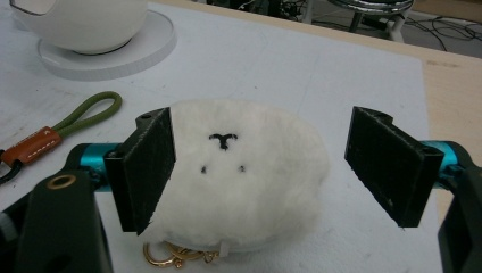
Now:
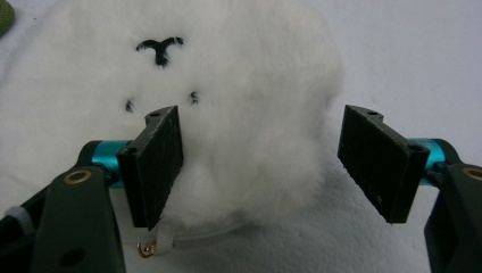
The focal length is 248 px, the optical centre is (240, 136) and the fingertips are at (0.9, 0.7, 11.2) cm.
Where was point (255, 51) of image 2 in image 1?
[279, 146]
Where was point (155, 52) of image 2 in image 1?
[219, 141]
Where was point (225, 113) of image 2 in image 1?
[262, 179]
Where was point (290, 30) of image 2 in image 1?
[301, 138]
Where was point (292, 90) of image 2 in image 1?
[304, 170]
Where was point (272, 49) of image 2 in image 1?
[290, 146]
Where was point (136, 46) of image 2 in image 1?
[209, 136]
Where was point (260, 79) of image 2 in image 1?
[283, 162]
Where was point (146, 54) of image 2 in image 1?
[214, 141]
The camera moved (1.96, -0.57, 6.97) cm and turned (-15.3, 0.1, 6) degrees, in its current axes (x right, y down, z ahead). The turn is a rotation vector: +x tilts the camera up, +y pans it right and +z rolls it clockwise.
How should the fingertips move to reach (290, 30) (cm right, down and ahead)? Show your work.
Same point in image 1: (301, 138)
Lens distortion: small, but the parallax is too slight for a reliable depth
Depth by eye ≈ 14.0 cm
Right of the camera = (x - centre x) × depth / focal length = (290 - 240) × 14.0 / 248 = 2.8 cm
Down from the camera = (y - centre y) × depth / focal length = (30 - 136) × 14.0 / 248 = -6.0 cm
From the fingertips = (right, down, depth) - fingertips = (2.8, -6.0, 14.0) - (0.9, 0.7, 11.2) = (1.9, -6.7, 2.8) cm
Would closing now pinch that exact spot? no
